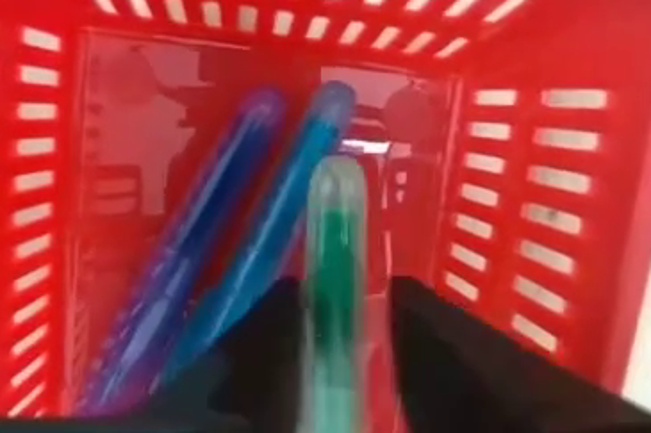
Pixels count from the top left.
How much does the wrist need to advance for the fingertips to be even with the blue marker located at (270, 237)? About 2.2 centimeters
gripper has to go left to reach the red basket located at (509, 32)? Nope
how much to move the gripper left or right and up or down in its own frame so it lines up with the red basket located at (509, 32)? Right by 2.8 centimeters and up by 5.0 centimeters
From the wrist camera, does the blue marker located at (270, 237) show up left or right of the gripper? Left
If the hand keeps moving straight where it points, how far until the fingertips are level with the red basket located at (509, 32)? About 1.1 centimeters
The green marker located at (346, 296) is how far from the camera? About 10.8 centimeters
